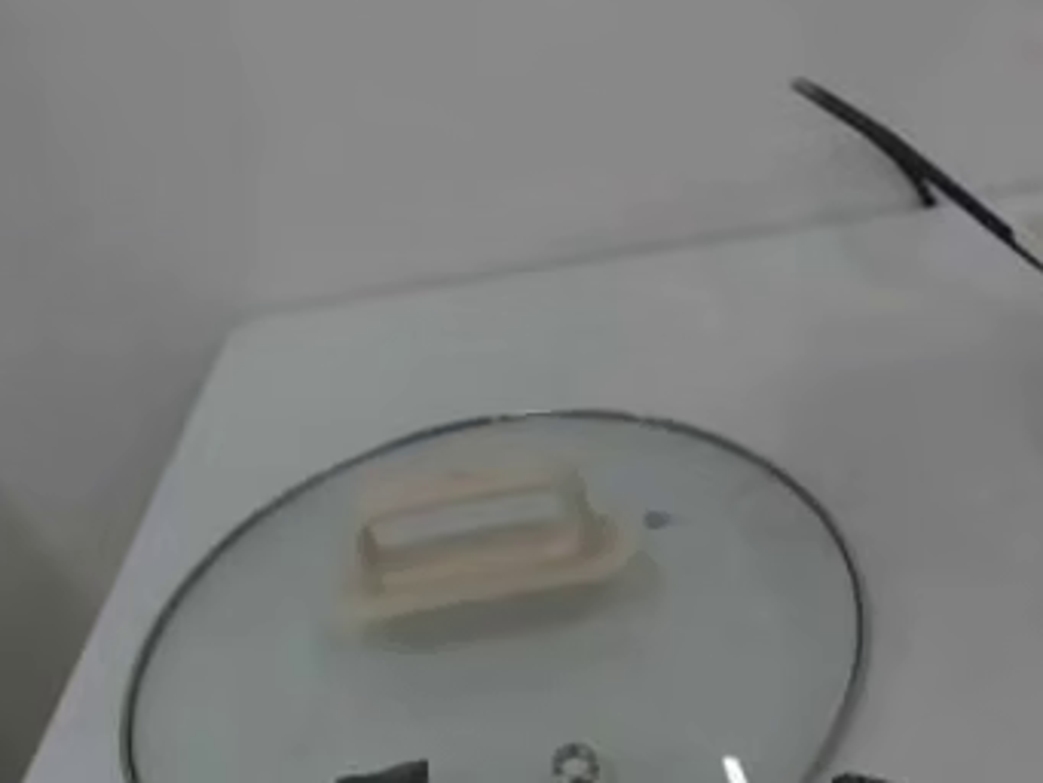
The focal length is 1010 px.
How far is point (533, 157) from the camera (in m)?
0.597
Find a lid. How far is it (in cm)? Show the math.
Location: (484, 625)
Edge pixels: (137, 652), (864, 639)
Size in the image = sqrt((864 - 137)^2 + (652 - 639)^2) = 727 px
True size: about 28.1 cm
Distance = focal length * true size / size in the image = 1010 * 28.1 / 727 = 39.0 cm
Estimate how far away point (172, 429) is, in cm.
68.3
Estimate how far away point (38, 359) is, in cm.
64.1
